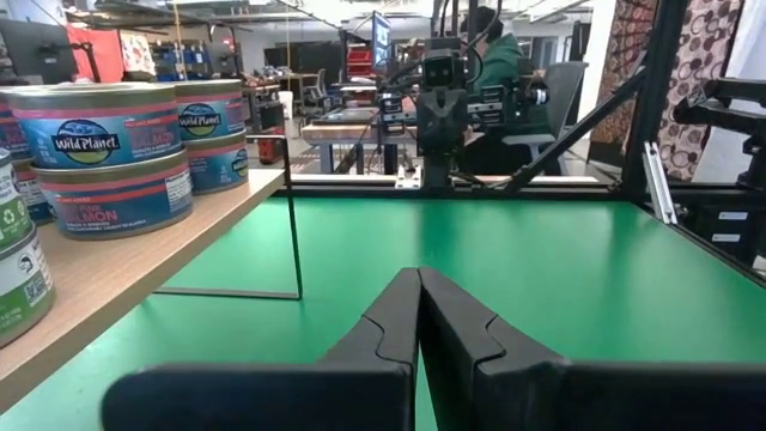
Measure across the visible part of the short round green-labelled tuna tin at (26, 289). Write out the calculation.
Real span: about 3.7 cm
Endpoints: (26, 236), (26, 329)
Span in the image = 329 - 236 = 93 px
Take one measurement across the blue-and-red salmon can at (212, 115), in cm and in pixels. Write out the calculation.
Real span: about 4.1 cm
Endpoints: (207, 81), (215, 136)
Span in the image = sqrt((215 - 207)^2 + (136 - 81)^2) = 56 px
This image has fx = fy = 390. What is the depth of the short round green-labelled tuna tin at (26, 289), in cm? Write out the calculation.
Distance from the camera = focal length * real span / span in the image = 390 * 3.7 / 93 = 15.5 cm
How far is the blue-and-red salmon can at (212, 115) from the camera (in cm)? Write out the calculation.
Distance from the camera = focal length * real span / span in the image = 390 * 4.1 / 56 = 28.6 cm
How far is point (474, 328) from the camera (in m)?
0.069
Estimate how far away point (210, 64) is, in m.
4.454
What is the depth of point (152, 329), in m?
0.387
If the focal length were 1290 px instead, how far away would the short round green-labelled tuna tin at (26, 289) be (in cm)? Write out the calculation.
Distance from the camera = focal length * real span / span in the image = 1290 * 3.7 / 93 = 51.3 cm
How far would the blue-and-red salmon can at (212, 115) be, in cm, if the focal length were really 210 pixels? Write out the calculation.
Distance from the camera = focal length * real span / span in the image = 210 * 4.1 / 56 = 15.4 cm
